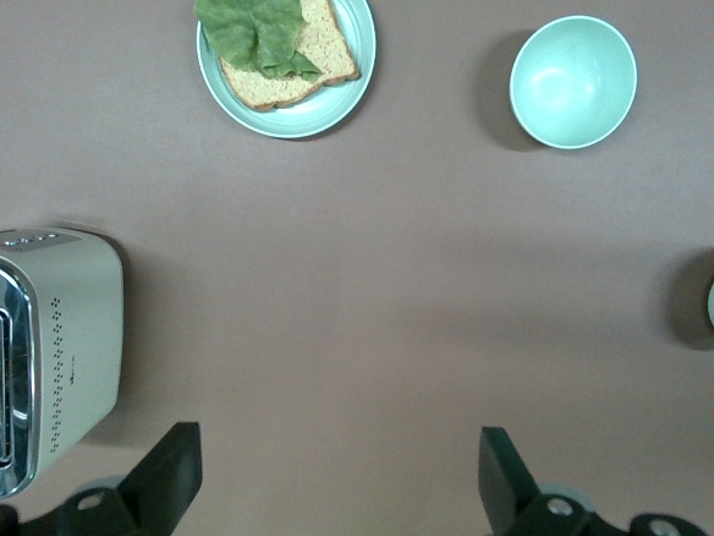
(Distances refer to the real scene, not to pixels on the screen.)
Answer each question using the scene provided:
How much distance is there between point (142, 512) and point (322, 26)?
523 mm

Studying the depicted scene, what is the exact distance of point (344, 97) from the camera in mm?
549

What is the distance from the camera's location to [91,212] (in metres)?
0.595

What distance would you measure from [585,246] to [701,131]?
189mm

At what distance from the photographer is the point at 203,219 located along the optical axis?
1.945ft

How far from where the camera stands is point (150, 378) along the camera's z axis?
2.079ft

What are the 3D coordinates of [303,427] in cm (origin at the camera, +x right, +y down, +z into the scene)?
(-7.2, 21.6, 63.9)

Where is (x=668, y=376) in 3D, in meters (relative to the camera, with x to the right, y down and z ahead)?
(0.411, 0.143, 0.607)

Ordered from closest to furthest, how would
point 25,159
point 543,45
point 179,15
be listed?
point 543,45, point 179,15, point 25,159

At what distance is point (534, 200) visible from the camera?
1.884 ft

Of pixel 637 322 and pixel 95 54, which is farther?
pixel 637 322

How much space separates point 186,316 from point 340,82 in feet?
1.143

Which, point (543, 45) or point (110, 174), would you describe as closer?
point (543, 45)

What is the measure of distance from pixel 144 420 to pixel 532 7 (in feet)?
2.330

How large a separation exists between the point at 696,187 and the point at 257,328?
1.883 ft

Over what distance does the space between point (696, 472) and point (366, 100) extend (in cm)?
66.3

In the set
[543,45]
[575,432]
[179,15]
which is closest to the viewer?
[543,45]

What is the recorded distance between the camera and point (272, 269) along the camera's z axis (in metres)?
0.601

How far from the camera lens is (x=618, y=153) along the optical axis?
561 mm

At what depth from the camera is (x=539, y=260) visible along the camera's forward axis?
58.7cm

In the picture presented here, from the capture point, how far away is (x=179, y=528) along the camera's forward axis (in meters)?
0.675

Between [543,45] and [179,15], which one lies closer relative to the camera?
[543,45]

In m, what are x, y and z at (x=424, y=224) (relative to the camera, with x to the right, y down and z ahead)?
(0.084, -0.053, 0.584)
